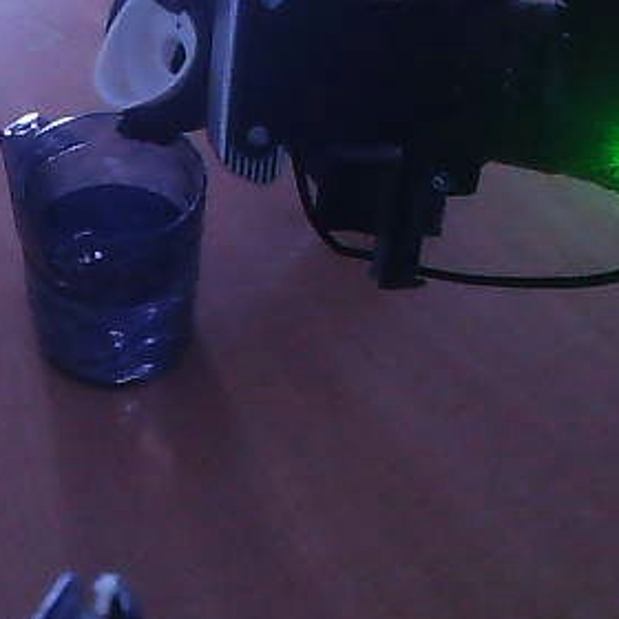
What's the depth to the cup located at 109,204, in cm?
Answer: around 44.6 cm
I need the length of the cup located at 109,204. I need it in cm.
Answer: around 11.9 cm
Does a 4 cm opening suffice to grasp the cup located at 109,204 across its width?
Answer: no
